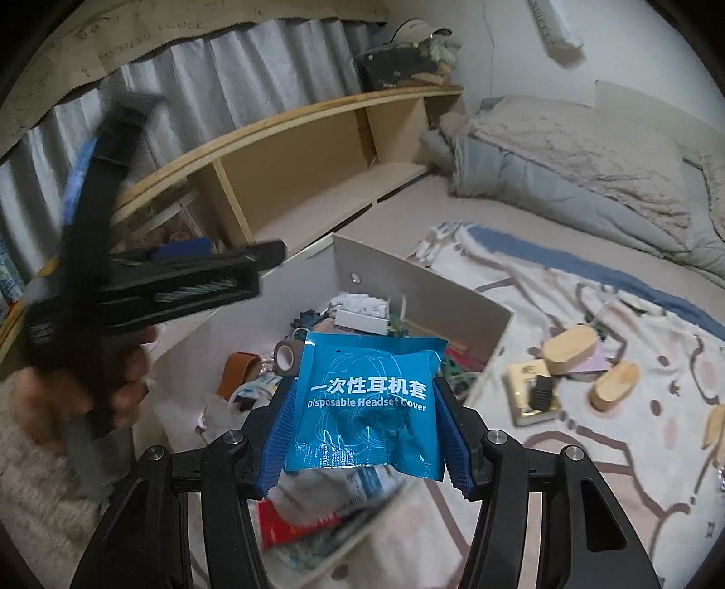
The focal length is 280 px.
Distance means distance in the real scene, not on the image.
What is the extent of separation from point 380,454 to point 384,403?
20mm

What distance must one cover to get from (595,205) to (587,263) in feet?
0.793

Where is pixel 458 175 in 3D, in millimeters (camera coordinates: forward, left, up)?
(644, -245, 360)

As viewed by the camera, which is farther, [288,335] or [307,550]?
[288,335]

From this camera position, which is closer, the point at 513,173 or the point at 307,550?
the point at 307,550

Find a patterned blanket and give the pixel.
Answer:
[611,362]

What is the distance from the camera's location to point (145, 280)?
8.3cm

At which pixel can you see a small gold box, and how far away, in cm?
(530, 394), 25.8 cm

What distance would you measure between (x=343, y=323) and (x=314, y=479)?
187 millimetres

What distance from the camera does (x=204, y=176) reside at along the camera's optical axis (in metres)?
0.441

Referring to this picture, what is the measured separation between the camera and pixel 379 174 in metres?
0.878

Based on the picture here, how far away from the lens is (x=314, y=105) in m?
0.478

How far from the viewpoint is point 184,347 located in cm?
26.8

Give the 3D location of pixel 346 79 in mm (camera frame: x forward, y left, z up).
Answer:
(793, 70, 883)

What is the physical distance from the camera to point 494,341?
11.05 inches

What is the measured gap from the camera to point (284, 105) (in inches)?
26.38

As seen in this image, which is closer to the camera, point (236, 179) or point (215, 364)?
point (215, 364)

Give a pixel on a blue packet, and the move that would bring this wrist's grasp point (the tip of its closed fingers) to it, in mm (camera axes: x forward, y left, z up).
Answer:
[367, 399], offset (-28, 0, 4)

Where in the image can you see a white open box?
[408,281]

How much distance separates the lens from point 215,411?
9.24 inches

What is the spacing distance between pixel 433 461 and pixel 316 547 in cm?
14.2
